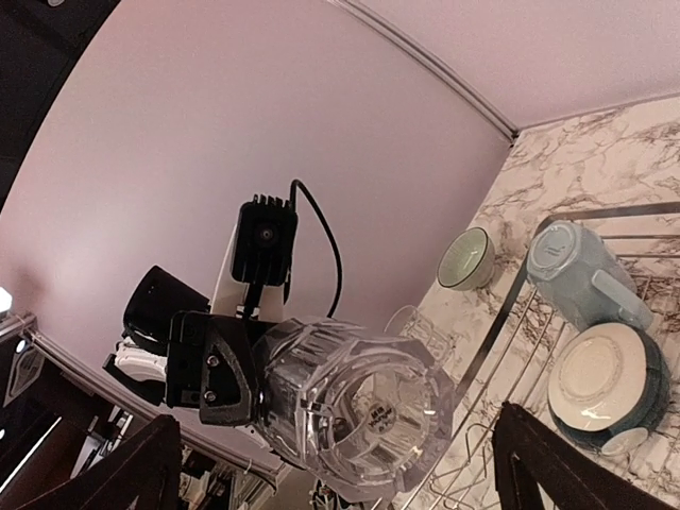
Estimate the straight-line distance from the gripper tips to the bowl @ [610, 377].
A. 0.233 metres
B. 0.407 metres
A
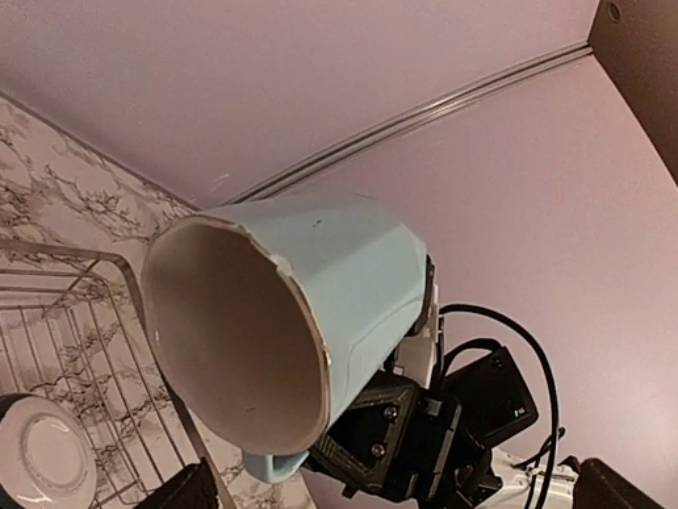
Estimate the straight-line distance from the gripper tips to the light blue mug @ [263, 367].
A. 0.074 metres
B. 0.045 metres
A
